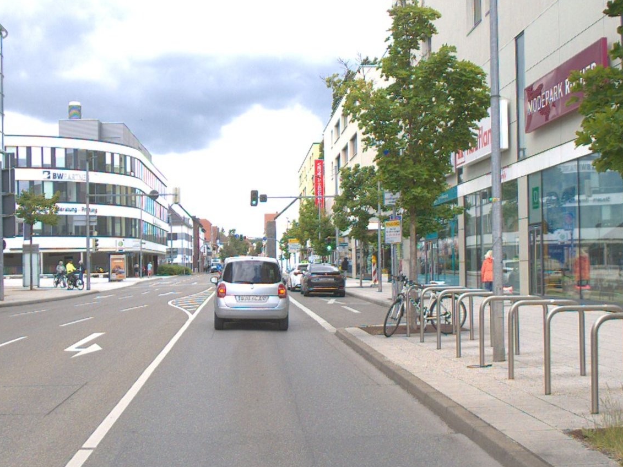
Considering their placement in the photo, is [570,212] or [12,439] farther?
[570,212]

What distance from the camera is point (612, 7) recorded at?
257 inches

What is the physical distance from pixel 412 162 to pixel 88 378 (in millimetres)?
8670

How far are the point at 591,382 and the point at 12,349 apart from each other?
33.3ft

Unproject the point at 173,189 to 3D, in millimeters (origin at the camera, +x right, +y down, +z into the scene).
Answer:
(-8677, -2633, 55692)

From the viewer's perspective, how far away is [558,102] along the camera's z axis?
2383cm

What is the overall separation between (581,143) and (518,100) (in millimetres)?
22756

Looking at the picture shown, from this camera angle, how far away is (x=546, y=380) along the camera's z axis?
33.5 feet

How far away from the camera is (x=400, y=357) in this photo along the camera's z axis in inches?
514

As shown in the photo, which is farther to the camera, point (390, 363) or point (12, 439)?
point (390, 363)

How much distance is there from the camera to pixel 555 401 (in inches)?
352

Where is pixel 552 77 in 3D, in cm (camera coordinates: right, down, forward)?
(643, -396, 2430)

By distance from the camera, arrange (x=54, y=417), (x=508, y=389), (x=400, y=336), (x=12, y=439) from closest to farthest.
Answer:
1. (x=12, y=439)
2. (x=54, y=417)
3. (x=508, y=389)
4. (x=400, y=336)

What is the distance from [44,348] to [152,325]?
16.8 feet

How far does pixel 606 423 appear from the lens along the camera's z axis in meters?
7.13

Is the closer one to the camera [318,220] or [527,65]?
[527,65]

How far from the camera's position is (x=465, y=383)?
1030 centimetres

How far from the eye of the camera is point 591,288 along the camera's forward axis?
2566 cm

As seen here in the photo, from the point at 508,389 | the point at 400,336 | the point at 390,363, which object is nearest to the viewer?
the point at 508,389

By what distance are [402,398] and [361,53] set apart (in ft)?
32.6

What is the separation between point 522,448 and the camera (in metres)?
6.82

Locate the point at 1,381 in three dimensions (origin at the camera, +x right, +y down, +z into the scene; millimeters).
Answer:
(-3958, 1809, 11160)

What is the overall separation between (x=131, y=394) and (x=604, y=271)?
1497 centimetres
